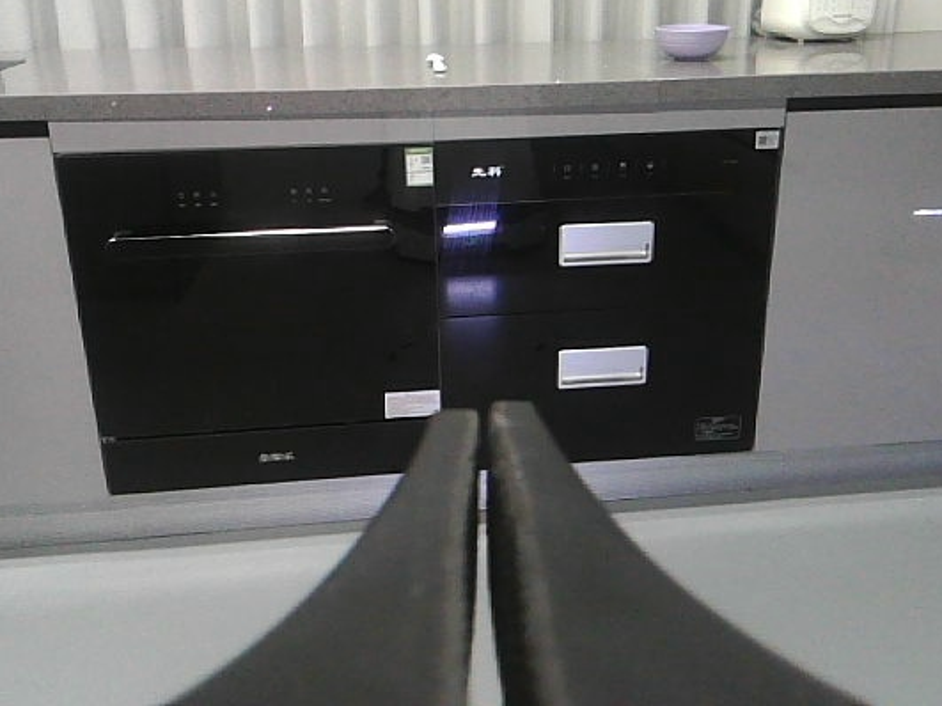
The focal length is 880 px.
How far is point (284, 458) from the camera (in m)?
1.56
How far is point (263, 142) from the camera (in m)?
1.37
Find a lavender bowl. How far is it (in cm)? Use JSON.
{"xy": [687, 41], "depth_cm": 156.2}
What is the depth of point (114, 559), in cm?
154.9
